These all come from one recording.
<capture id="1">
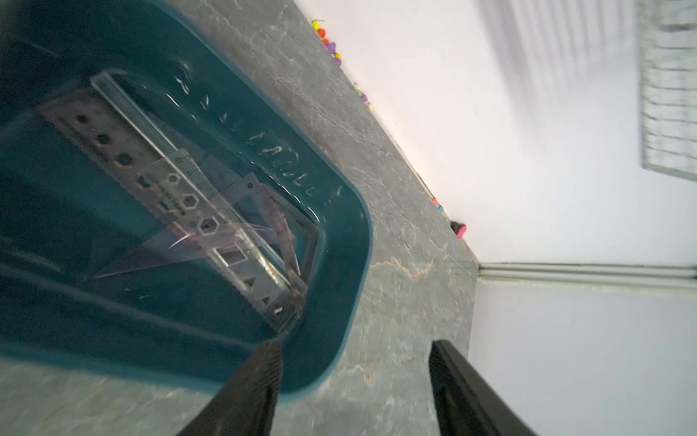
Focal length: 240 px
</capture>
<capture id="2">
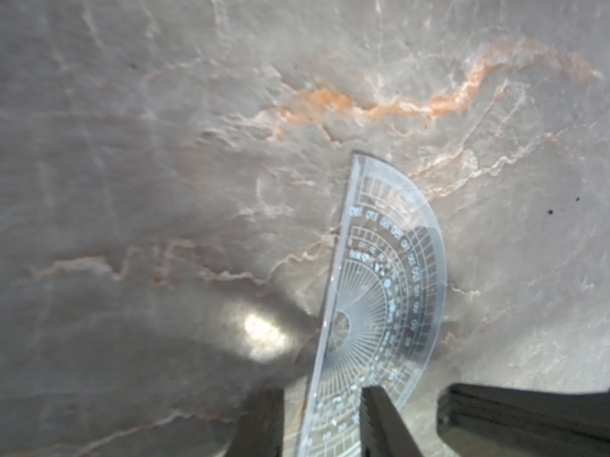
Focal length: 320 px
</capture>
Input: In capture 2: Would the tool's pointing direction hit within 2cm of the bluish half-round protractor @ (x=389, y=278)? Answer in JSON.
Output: {"value": false}
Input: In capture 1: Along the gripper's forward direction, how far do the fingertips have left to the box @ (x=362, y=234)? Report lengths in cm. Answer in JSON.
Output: {"value_cm": 14.2}
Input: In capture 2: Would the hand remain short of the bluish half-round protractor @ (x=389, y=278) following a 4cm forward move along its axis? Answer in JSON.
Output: {"value": false}
